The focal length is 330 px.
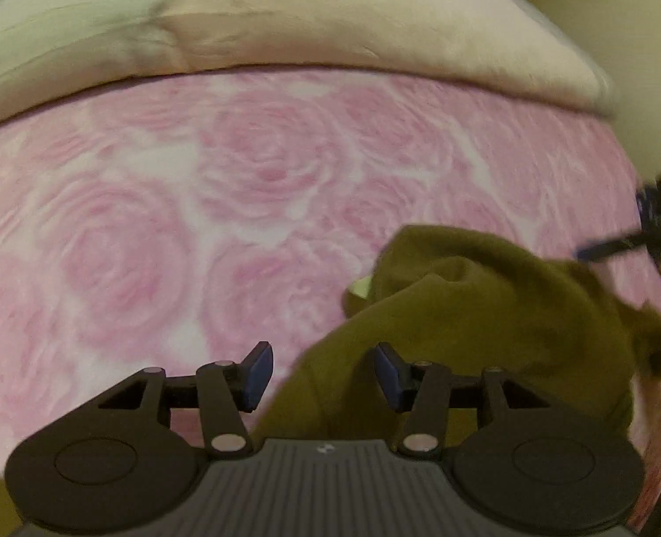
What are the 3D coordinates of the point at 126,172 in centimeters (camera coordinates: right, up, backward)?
(-13.9, 6.7, -18.5)

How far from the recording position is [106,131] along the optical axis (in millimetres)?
191

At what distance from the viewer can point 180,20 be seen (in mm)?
178

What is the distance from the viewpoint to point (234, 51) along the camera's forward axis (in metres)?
0.217

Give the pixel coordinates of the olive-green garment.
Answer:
(485,323)

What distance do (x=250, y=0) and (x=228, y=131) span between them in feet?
0.385

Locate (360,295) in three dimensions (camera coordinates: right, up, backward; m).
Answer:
(0.018, -0.016, -0.195)

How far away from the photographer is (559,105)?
460mm

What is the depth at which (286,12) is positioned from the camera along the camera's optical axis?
0.677 feet

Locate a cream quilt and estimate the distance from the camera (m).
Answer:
[332, 38], 0.236 m

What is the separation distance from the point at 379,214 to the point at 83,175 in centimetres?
21.7

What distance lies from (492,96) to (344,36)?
0.819 feet

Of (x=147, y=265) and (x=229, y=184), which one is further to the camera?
(x=229, y=184)

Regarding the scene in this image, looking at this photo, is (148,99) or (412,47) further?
(412,47)

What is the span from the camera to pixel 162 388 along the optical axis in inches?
3.14

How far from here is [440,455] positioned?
0.188ft

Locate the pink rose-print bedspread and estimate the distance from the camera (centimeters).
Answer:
(156, 218), 18.1 centimeters

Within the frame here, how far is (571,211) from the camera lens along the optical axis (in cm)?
32.7

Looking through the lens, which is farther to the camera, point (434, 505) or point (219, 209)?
point (219, 209)

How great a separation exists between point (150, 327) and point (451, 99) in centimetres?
36.9
